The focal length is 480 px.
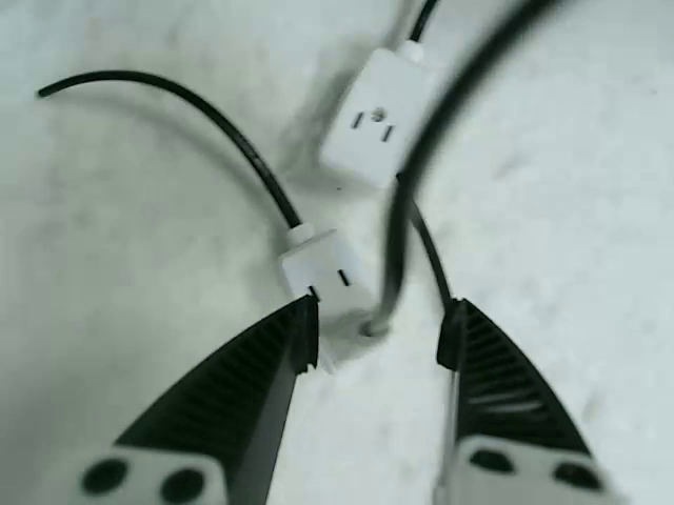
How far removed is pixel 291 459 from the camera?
19.2 cm

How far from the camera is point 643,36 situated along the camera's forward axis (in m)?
0.199

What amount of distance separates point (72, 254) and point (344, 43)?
0.463 feet

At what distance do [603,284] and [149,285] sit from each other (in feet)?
0.603

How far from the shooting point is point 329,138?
0.632 ft

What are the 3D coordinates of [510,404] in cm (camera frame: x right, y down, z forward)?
(3.4, 3.0, 9.2)

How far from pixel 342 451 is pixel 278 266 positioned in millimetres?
79

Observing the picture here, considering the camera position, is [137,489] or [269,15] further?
[269,15]

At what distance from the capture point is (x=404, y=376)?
192 mm

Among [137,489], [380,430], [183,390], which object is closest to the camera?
[137,489]

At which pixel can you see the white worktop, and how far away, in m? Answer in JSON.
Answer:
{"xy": [105, 263], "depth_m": 0.195}

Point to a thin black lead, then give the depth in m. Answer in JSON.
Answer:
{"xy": [243, 152], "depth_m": 0.187}

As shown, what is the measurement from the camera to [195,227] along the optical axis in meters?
0.198

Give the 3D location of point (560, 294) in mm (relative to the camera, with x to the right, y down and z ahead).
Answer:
(92, 19, 194)

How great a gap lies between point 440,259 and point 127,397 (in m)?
0.137

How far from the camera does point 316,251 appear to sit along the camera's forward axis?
0.630ft

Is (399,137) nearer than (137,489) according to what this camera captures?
No

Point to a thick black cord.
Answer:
(390, 263)

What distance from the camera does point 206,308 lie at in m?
0.194

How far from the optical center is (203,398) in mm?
94
